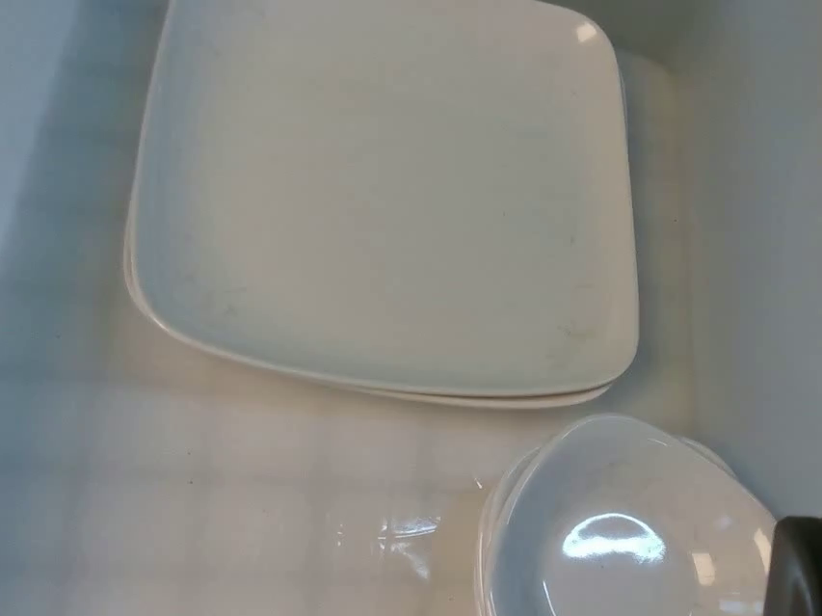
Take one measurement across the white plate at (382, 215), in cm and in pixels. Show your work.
Physical span ≈ 24.3 cm
Edges: (136, 198), (629, 198)
Apparent span = 629 - 136 = 493 px
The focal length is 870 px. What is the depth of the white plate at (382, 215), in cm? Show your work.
Distance = focal length × physical span / apparent span = 870 × 24.3 / 493 = 42.9 cm
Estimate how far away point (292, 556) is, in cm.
36.7
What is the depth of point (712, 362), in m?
0.453
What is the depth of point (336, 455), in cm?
39.0
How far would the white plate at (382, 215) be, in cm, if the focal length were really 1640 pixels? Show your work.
Distance = focal length × physical span / apparent span = 1640 × 24.3 / 493 = 80.8 cm
